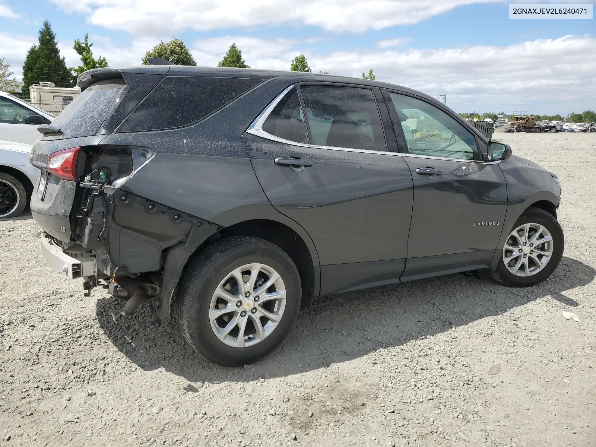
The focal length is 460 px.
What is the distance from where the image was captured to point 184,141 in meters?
2.85

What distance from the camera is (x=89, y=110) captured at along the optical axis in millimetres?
3018

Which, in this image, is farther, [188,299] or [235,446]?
[188,299]

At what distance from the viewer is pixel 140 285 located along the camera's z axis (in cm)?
299

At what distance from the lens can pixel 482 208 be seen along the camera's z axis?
13.5 feet

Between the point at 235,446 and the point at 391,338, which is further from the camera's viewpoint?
the point at 391,338

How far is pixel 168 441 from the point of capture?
2441 mm

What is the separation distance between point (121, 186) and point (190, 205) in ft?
1.31

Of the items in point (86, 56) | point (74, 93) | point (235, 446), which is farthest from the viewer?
point (86, 56)

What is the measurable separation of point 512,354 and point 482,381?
509mm

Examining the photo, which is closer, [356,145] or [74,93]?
[356,145]

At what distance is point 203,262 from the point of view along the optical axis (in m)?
2.91

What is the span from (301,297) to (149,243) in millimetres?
1213

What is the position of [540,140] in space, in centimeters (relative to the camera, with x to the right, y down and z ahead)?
(1537, -525, 2938)

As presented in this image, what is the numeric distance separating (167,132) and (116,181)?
0.43m

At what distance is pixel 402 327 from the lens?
12.5 feet

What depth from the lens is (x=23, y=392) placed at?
2.80 meters

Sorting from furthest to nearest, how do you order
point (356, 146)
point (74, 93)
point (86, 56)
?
point (86, 56) > point (74, 93) > point (356, 146)

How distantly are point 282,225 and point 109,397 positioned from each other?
1529 mm

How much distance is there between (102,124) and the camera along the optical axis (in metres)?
2.78

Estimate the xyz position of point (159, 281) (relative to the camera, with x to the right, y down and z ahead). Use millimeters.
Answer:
(-899, 377, 3020)

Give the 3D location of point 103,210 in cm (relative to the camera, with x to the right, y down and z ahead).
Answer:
(-111, -8, 264)

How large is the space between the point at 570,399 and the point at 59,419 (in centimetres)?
306
